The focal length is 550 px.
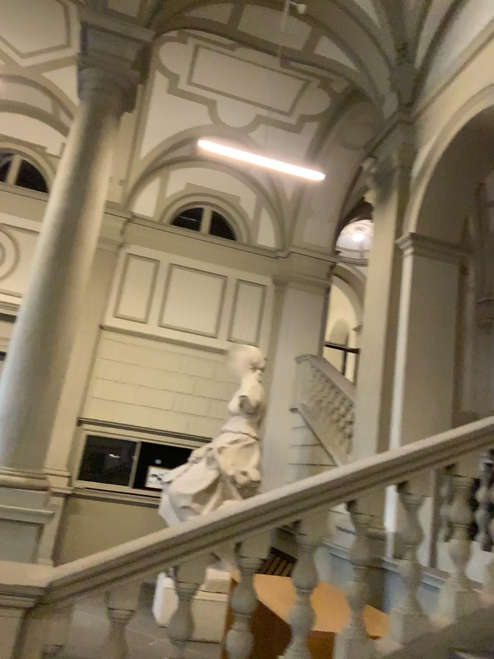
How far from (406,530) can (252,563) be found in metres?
0.81

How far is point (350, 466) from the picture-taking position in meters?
2.69

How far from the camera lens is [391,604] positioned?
2.69m

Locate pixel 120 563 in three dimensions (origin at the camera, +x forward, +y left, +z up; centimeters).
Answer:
(230, 53, -99)

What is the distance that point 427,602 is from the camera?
2.68 m

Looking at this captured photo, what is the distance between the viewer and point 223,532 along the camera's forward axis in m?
2.45

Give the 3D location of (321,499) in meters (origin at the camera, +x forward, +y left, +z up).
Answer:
(2.68, -0.36, -0.84)

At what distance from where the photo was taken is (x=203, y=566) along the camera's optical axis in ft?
7.99

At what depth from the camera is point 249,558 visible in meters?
2.51

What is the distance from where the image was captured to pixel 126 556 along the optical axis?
7.58 ft

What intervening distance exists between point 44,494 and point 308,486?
2.78 metres

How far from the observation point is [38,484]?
448 centimetres

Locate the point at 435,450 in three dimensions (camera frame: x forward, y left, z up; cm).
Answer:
(280, -95, -62)

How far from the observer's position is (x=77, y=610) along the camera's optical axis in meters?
2.26
